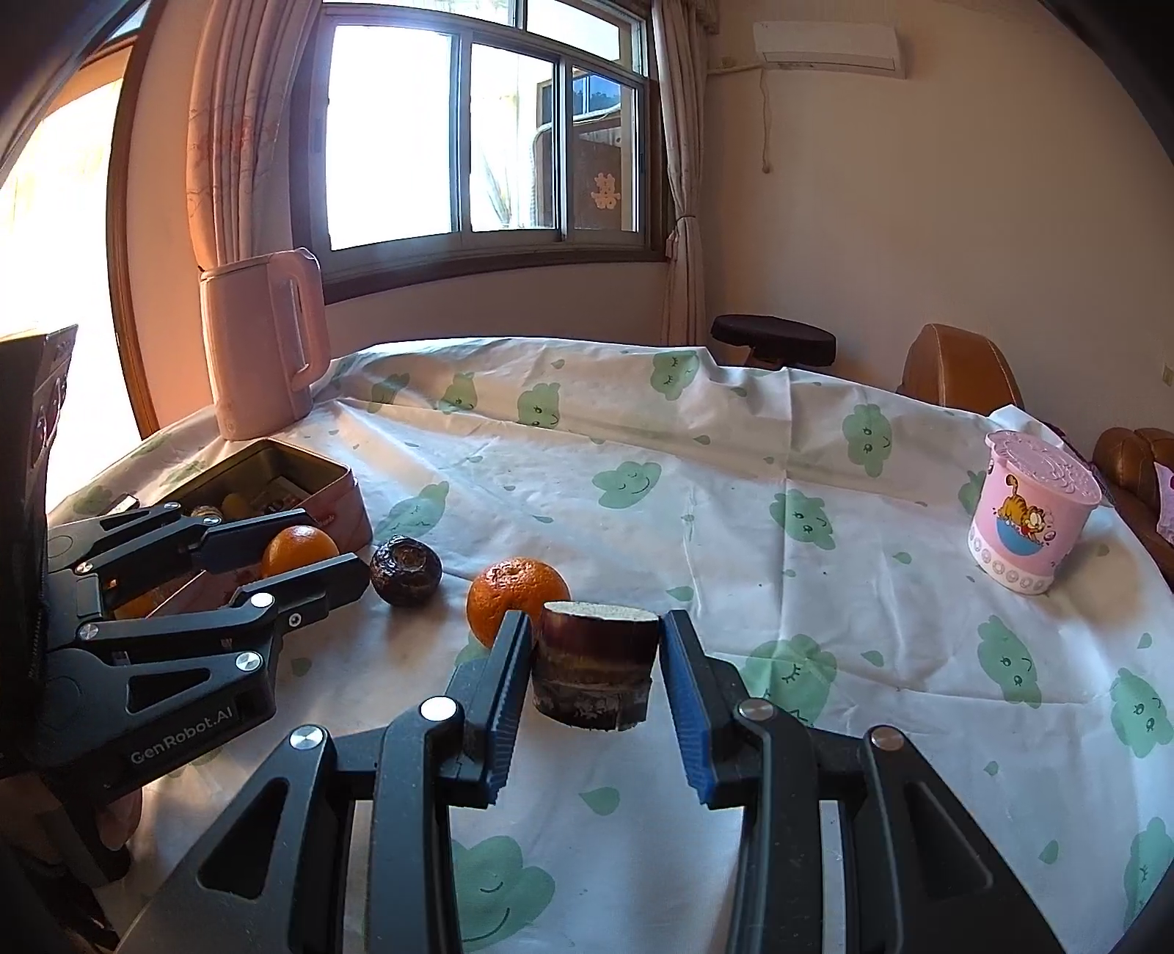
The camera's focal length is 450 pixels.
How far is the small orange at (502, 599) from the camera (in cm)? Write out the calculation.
Actual size: about 4.4 cm
Opposite edges: (466, 616), (558, 574)
Size in the image = sqrt((558 - 466)^2 + (616 - 574)^2) = 101 px
Depth = focal length * actual size / size in the image = 450 * 4.4 / 101 = 19.6 cm
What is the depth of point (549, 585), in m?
0.186
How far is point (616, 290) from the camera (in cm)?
190.9
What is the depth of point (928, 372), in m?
1.043
